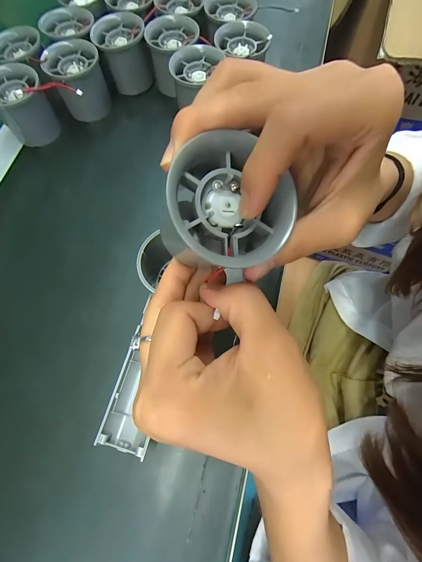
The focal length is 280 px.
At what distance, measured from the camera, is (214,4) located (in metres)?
0.302

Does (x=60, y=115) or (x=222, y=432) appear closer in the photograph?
(x=222, y=432)

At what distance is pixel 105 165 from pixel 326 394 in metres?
0.379

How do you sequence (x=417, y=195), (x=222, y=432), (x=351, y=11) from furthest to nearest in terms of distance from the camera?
(x=351, y=11), (x=417, y=195), (x=222, y=432)

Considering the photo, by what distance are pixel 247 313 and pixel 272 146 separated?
6.4 cm

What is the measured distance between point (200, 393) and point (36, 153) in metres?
0.328

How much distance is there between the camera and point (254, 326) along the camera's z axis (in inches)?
4.34

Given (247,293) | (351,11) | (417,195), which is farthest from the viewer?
(351,11)

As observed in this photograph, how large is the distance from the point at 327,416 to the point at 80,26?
0.523 m

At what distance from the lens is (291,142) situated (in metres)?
0.098

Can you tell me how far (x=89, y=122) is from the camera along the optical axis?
31.3 cm

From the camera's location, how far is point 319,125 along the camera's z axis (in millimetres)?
96

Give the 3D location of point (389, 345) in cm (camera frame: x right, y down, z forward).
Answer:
(19.8, 7.2, 30.7)

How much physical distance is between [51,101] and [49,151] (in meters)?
0.049

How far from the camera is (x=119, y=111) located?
1.037 feet

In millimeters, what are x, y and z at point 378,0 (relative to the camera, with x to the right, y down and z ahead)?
(185, -310, 307)

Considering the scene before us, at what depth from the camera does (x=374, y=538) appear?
0.775ft

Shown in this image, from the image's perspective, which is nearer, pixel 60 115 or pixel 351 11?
pixel 60 115

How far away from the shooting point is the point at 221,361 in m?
0.109

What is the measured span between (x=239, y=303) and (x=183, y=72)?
0.877ft

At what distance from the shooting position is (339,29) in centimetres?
37.3

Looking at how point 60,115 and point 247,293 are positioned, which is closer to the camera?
point 247,293

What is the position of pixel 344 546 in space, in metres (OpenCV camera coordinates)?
(0.083, 0.165, 0.173)
